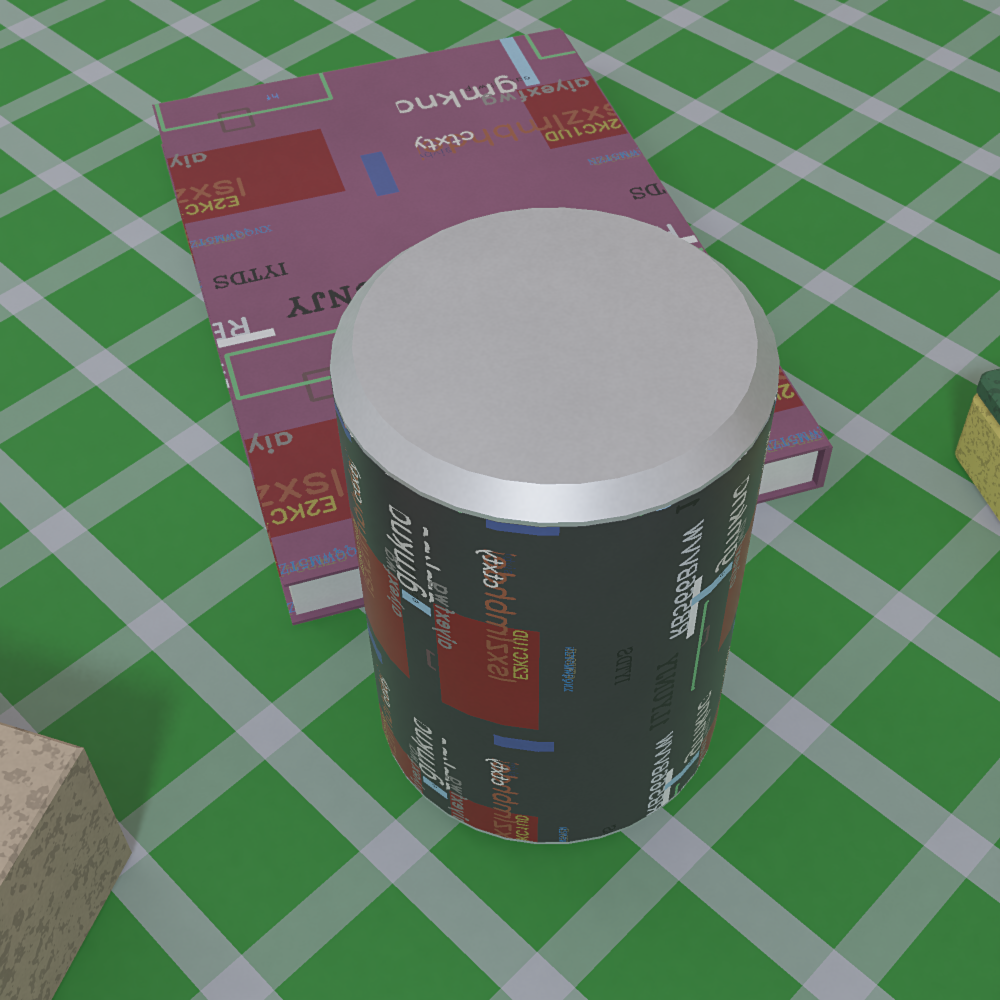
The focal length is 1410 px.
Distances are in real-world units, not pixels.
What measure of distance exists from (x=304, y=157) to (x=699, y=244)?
0.121 meters

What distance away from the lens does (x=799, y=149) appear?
0.446m

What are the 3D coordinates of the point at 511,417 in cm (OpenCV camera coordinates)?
(0.2, -1.3, 21.8)

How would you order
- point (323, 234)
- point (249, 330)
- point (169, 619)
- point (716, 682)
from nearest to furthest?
1. point (716, 682)
2. point (169, 619)
3. point (249, 330)
4. point (323, 234)

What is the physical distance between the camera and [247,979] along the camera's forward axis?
0.274 meters

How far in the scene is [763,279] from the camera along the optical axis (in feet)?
1.331

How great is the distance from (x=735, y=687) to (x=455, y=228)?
12.7cm

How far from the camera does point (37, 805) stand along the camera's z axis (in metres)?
0.251

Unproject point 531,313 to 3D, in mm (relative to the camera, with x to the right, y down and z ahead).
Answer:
(5, -31, 234)

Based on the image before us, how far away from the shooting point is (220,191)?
0.411 metres

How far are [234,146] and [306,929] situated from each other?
0.244m

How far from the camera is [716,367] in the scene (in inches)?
8.85

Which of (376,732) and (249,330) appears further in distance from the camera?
(249,330)

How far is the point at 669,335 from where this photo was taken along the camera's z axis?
230 mm

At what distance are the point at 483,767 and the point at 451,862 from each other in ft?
0.105

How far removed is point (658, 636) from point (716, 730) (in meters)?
0.077

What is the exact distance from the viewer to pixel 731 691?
12.39 inches

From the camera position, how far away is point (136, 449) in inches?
14.41

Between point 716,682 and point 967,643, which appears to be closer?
point 716,682

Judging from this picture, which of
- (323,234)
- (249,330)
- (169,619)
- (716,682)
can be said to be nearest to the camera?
(716,682)

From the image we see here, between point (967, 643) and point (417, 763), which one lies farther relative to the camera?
point (967, 643)

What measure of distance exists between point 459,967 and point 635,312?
132 mm

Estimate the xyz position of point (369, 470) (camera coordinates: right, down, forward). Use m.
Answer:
(-0.021, -0.005, 0.223)
